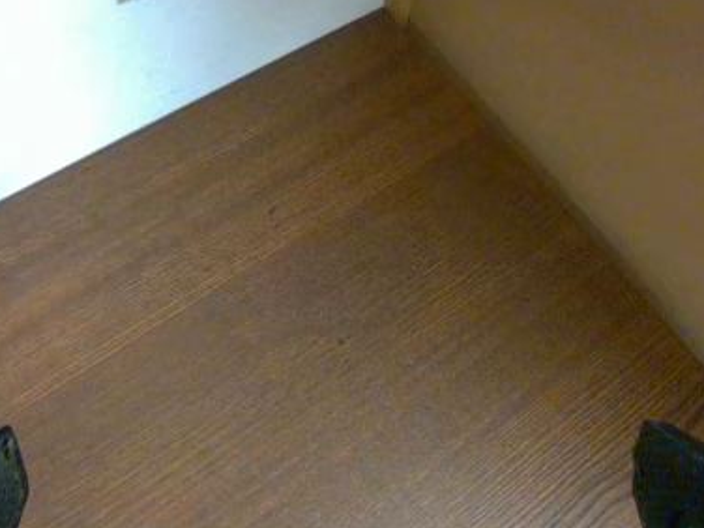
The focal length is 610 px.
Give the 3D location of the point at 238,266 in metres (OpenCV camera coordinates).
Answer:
(-0.083, 0.002, 0.438)

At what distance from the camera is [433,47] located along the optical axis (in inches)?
20.99

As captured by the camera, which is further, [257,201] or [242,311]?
[257,201]

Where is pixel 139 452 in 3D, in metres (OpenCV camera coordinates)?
(-0.136, 0.120, 0.386)

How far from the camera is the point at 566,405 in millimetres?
434

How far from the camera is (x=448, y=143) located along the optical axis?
1.639 feet

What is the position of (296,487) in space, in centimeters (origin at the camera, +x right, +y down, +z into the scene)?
(-3.6, 14.2, 39.1)

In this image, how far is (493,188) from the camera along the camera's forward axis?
0.49 meters

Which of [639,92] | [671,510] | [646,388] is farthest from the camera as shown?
[646,388]

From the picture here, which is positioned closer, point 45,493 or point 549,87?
point 45,493

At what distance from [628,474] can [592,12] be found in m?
0.31

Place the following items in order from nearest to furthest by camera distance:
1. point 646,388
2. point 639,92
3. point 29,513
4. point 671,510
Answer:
point 671,510, point 29,513, point 639,92, point 646,388

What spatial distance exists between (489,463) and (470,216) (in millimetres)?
181

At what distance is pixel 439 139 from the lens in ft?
1.64

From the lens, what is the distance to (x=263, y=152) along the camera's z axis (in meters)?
0.47

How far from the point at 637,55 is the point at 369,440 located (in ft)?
0.99

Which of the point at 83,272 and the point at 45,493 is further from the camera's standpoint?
the point at 83,272

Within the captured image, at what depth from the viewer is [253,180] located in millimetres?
463

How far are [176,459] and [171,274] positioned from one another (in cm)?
12.6

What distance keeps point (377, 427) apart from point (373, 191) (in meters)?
0.18

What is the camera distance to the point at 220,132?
475 mm

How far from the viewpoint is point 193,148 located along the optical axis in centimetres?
46.7

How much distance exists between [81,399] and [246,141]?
22.5 cm
